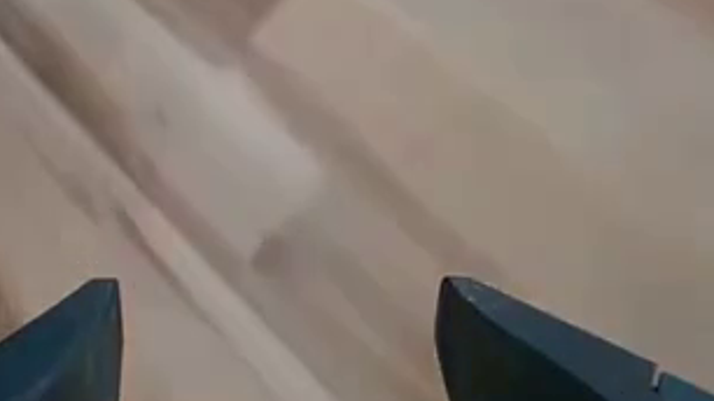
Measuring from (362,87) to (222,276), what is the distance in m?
0.07

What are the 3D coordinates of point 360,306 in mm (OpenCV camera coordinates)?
(0, 28, 206)

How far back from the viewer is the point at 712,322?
0.609 ft

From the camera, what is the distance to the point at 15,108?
25.3 centimetres

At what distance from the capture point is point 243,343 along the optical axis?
0.21 meters

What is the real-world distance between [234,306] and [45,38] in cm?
12.3

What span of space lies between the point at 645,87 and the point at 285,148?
94 mm

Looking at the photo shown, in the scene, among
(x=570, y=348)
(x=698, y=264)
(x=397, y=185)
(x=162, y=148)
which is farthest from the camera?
(x=162, y=148)

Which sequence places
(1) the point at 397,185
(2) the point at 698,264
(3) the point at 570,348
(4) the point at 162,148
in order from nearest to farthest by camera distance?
(3) the point at 570,348
(2) the point at 698,264
(1) the point at 397,185
(4) the point at 162,148

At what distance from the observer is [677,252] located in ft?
0.62

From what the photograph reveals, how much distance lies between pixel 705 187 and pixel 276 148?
0.11 m

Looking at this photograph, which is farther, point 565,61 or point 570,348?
point 565,61

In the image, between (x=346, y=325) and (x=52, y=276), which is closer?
(x=346, y=325)

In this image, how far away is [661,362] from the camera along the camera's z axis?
18.7 cm

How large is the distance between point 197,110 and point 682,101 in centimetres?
13.2

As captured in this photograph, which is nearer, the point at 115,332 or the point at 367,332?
the point at 115,332

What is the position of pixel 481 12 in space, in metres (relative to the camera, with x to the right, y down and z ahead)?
(0.033, -0.052, 0.215)

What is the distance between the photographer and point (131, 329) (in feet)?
0.73

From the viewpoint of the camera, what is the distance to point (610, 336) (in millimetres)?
190

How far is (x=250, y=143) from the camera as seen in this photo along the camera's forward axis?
0.23 m

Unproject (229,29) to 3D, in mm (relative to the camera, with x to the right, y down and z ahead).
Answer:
(-41, -54, 236)

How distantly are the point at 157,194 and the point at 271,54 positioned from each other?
0.183ft

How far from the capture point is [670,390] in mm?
79
